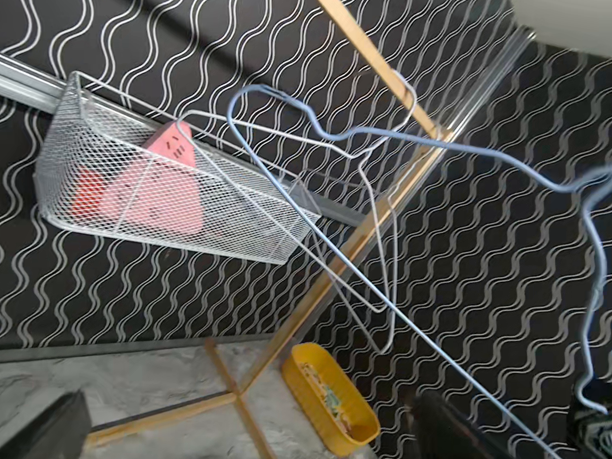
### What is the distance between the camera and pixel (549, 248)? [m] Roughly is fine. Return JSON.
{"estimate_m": 0.79}

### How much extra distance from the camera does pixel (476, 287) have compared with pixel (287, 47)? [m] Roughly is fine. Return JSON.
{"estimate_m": 0.34}

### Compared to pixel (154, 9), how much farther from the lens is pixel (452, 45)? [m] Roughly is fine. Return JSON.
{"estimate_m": 0.41}

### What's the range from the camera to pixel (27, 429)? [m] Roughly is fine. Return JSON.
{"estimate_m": 0.07}

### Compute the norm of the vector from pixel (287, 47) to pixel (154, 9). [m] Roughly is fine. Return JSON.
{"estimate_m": 0.21}

